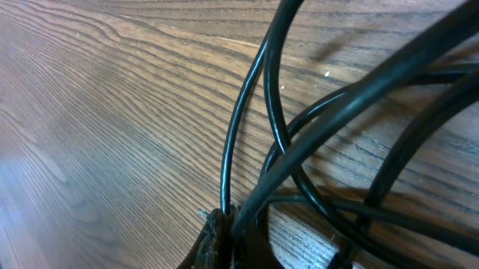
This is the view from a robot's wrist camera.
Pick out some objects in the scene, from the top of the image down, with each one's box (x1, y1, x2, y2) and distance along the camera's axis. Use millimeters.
1. black cable: [263, 0, 302, 152], 88 mm
2. black cable: [220, 32, 268, 214], 115 mm
3. black cable: [257, 64, 479, 227], 74 mm
4. black cable: [338, 69, 479, 263], 69 mm
5. black cable: [268, 194, 479, 256], 73 mm

